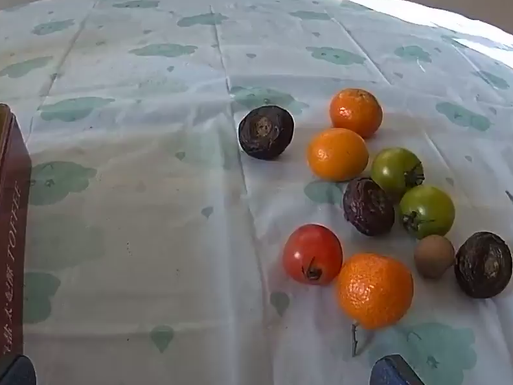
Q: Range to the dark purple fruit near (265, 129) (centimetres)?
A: About 25.4 cm from the camera.
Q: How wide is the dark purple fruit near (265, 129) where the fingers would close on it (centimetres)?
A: Somewhere near 3.6 cm.
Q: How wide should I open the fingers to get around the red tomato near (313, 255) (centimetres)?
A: Just about 2.9 cm.
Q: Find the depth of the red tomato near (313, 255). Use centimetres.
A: Maybe 18.3 cm.
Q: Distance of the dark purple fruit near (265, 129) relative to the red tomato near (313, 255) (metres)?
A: Straight line: 0.107 m.
